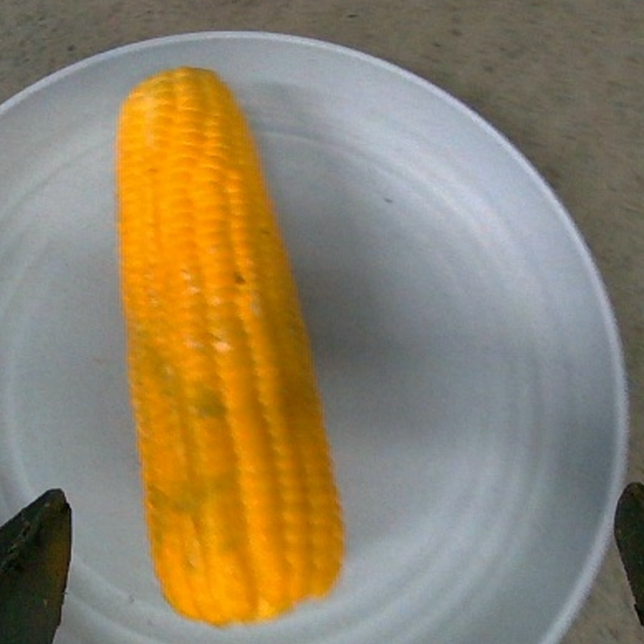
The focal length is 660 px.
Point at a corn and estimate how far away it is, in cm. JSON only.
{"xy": [222, 333], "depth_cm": 16.3}
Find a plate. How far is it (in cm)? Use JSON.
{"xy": [469, 368], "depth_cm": 20.9}
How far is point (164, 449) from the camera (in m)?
0.160
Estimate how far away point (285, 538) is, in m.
0.155
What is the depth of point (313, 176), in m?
0.220
